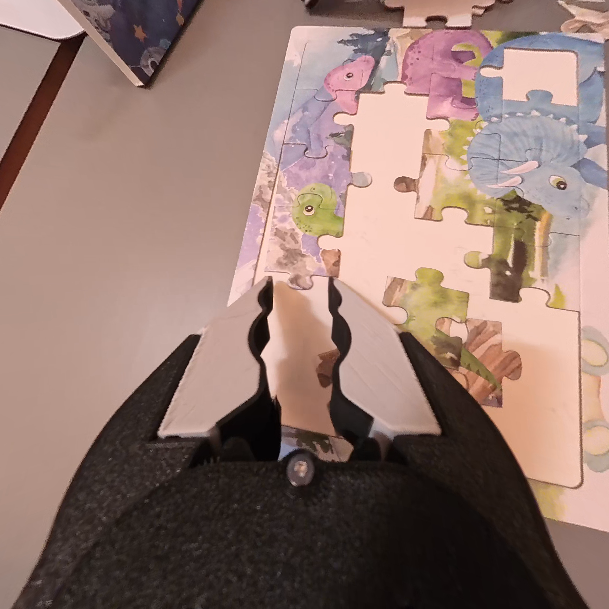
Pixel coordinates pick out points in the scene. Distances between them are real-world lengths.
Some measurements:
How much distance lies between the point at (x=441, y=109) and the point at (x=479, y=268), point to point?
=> about 114 mm
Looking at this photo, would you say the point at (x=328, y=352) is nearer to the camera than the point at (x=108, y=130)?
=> yes
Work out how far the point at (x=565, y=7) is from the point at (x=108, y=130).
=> about 344 mm
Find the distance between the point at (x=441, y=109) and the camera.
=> about 174 mm
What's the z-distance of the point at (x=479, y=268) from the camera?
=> about 152 mm
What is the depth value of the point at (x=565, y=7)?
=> about 180 mm
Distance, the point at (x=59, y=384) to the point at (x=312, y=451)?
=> about 163 mm
